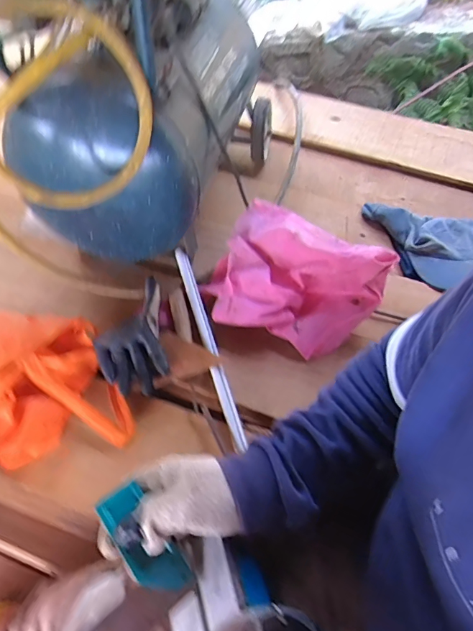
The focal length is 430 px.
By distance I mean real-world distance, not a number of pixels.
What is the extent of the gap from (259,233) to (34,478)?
0.528m

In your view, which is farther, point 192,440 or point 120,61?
point 192,440

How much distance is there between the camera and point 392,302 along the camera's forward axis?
80.9cm

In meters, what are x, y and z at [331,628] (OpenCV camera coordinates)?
(0.090, 0.297, 0.408)

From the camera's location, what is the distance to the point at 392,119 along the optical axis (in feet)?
3.709

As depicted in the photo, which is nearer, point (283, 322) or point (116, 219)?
point (116, 219)

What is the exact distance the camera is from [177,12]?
26.68 inches

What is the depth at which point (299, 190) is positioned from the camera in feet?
3.310

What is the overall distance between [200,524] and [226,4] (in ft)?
3.274

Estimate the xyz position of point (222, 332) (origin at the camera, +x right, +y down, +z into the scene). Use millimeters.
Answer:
(-24, 28, 723)

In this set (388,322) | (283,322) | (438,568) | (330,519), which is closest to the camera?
(438,568)

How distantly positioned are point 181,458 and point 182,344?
307 mm

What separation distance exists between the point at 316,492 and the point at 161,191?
1.439 ft

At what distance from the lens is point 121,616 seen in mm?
349

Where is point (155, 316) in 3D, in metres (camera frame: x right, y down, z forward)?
(-0.133, 0.002, 0.705)

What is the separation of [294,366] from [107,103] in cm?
47.5

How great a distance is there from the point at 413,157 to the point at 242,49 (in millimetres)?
483

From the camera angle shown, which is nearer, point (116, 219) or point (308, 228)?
point (116, 219)

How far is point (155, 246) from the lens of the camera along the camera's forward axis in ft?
2.241

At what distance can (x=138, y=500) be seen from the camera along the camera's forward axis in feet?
1.269

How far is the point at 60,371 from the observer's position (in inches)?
26.17

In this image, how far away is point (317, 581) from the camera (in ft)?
1.382

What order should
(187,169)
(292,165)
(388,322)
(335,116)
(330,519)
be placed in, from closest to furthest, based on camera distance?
(330,519) → (187,169) → (388,322) → (292,165) → (335,116)
